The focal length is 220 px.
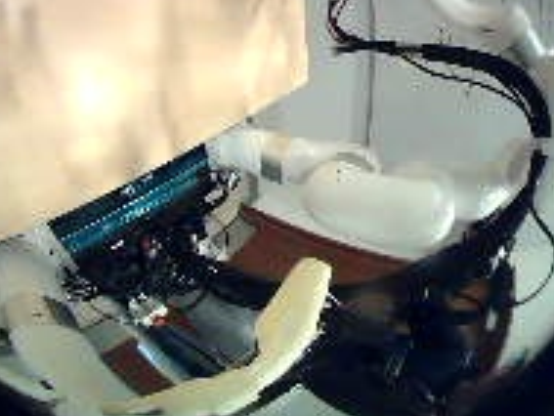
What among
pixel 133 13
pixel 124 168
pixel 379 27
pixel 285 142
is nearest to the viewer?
pixel 133 13

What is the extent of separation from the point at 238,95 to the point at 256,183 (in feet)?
4.762

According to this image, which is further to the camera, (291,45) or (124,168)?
(291,45)

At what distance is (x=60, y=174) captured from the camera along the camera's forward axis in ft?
0.663

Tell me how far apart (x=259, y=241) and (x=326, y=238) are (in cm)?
45.0

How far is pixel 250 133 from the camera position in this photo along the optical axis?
432mm

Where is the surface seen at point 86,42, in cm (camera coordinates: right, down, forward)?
(-21.5, -14.8, 14.2)

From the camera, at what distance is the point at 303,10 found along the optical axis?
0.482 metres

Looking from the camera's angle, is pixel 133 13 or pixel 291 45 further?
pixel 291 45

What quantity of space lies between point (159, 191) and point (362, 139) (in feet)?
3.494

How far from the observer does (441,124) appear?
908mm

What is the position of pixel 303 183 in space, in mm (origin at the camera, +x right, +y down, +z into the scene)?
(44, -40, 392)

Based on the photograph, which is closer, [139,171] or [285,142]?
[139,171]

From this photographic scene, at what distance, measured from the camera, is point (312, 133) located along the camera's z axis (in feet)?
4.219

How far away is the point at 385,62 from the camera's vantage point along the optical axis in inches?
32.54

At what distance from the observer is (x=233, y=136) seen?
17.30 inches

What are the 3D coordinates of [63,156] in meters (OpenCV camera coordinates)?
(-0.243, -0.022, 0.195)

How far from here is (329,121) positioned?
118.0 centimetres

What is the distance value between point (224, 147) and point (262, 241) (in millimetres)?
1299

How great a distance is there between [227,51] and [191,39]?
0.287 ft

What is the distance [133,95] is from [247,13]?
0.952ft

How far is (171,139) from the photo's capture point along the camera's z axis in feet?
1.028

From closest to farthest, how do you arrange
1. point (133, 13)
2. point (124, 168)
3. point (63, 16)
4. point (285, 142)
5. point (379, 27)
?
1. point (63, 16)
2. point (133, 13)
3. point (124, 168)
4. point (285, 142)
5. point (379, 27)
